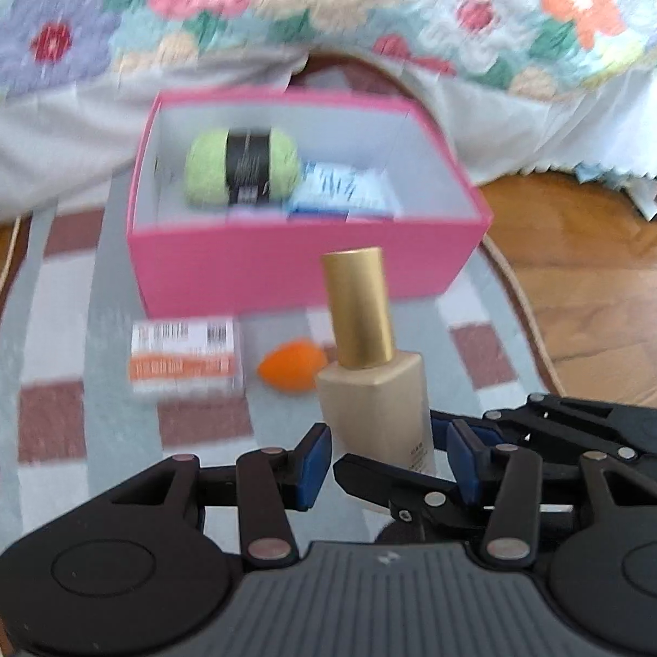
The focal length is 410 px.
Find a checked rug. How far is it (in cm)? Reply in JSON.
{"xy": [83, 414], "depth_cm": 24.5}
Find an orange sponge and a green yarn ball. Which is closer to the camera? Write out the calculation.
Orange sponge: pixel (292, 363), depth ≈ 29.7 cm
Green yarn ball: pixel (243, 166), depth ≈ 34.1 cm
Comparison: 29.7 < 34.1
Closer: orange sponge
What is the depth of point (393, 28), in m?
0.36
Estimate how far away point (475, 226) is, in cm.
32.6
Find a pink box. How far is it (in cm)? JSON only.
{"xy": [295, 262], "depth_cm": 29.5}
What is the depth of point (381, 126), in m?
0.43
